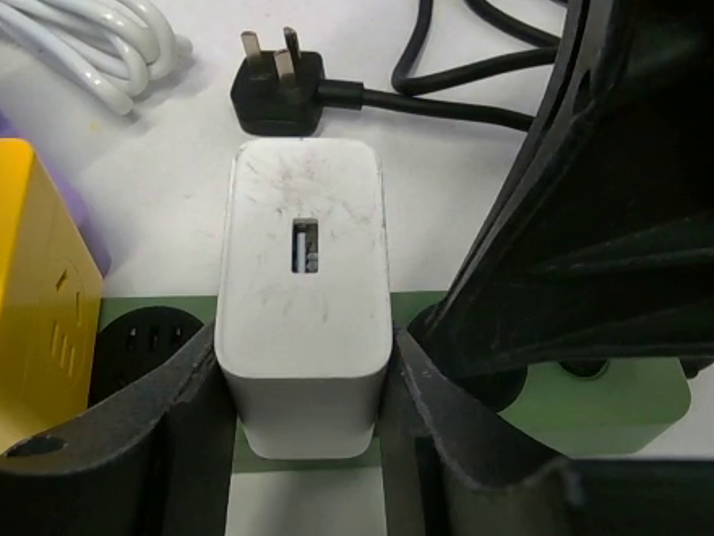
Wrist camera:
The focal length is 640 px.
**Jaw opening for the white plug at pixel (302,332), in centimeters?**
3.1 centimeters.

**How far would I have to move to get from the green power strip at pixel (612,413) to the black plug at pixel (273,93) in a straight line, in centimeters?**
16.8 centimeters.

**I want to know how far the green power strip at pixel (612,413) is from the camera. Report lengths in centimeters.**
17.9 centimeters.

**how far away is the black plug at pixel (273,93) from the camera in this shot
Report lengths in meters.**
0.253 meters.

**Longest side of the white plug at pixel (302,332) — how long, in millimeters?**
73 millimeters.

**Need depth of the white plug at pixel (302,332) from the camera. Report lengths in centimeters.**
11.2 centimeters.

